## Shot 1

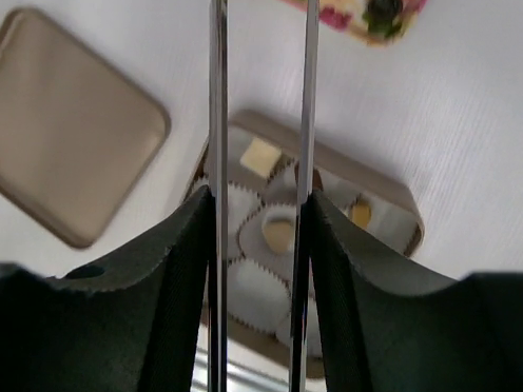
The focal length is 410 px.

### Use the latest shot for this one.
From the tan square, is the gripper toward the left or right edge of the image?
Right.

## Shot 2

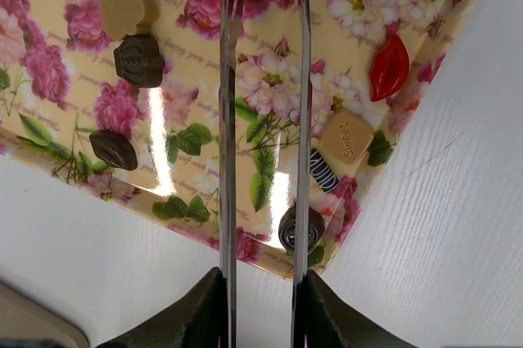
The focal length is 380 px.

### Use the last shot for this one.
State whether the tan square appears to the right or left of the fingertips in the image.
Right.

